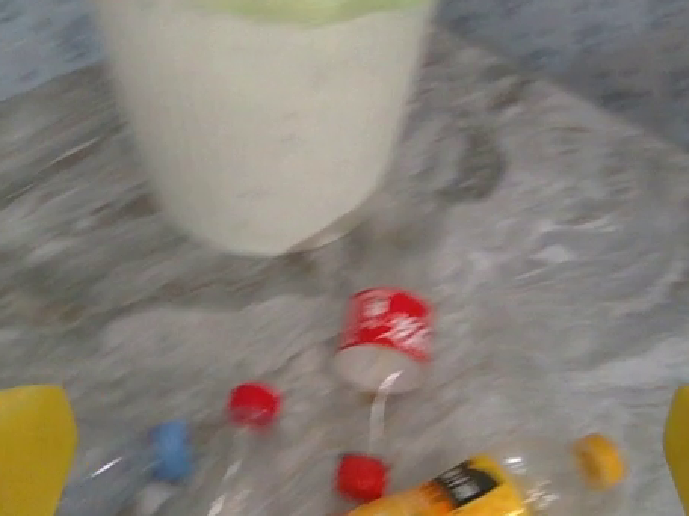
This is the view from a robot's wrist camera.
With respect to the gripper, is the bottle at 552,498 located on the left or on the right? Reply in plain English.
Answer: With respect to the fingers, the bottle at 552,498 is located on the right.
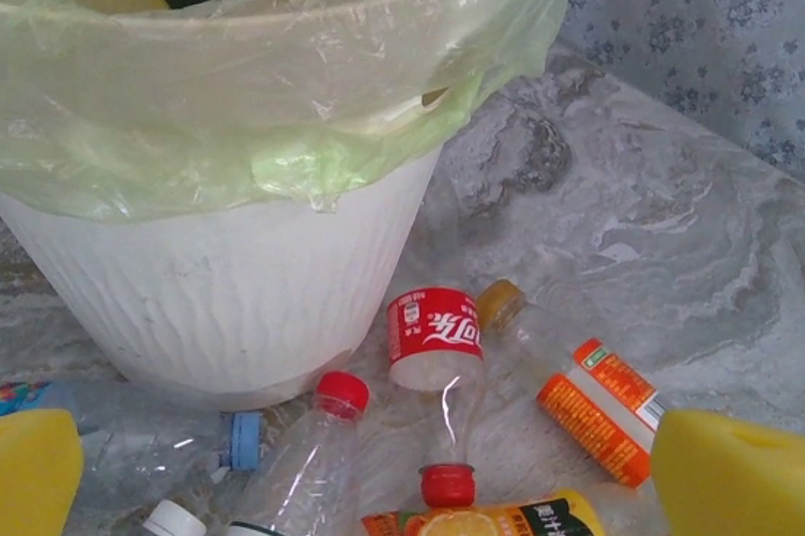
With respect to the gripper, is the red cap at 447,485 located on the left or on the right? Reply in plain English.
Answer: With respect to the fingers, the red cap at 447,485 is located on the right.
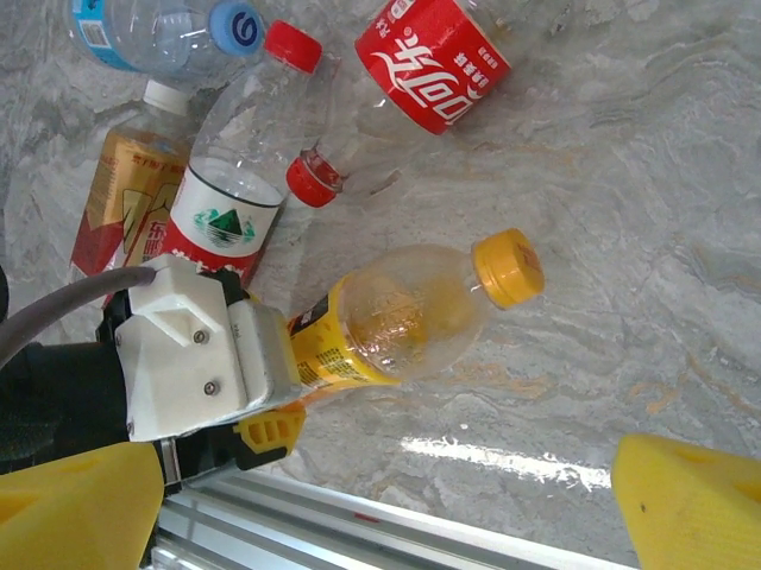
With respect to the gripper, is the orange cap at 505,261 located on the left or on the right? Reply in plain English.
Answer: With respect to the fingers, the orange cap at 505,261 is located on the right.
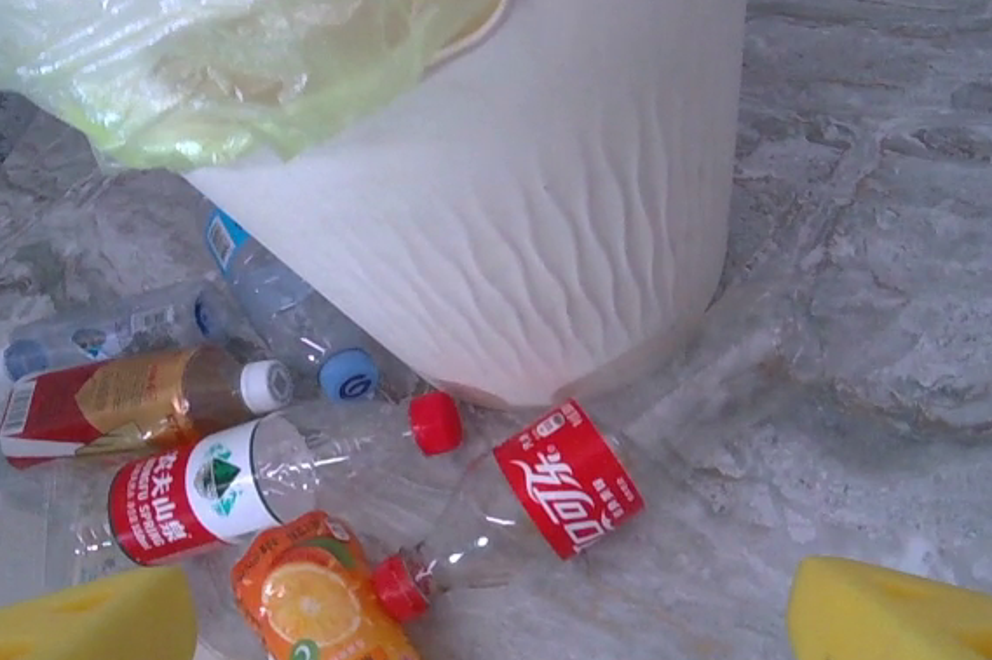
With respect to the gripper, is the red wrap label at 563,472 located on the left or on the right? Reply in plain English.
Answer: With respect to the fingers, the red wrap label at 563,472 is located on the right.
